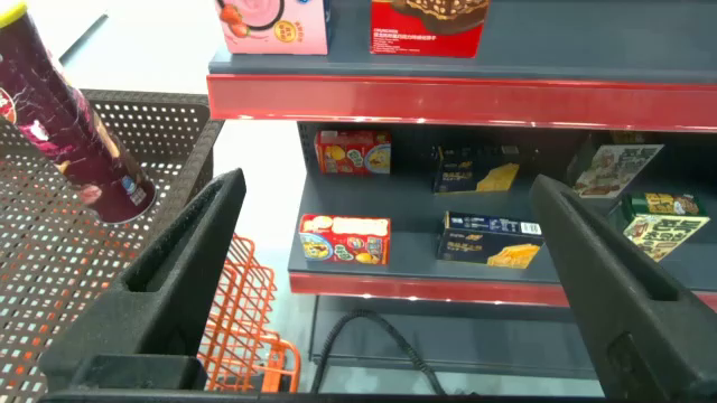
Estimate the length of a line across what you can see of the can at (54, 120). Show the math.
True span ≈ 5.0 cm
Edges: (29, 139), (85, 99)
Span in the image = sqrt((85 - 29)^2 + (139 - 99)^2) = 69 px
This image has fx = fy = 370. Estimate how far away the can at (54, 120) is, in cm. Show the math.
Distance = focal length * true span / span in the image = 370 * 5.0 / 69 = 26.8 cm
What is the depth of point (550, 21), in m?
0.363
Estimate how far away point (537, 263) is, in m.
0.633
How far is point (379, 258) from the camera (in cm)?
60.4
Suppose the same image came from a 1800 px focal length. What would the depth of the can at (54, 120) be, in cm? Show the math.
Distance = focal length * true span / span in the image = 1800 * 5.0 / 69 = 130.4 cm
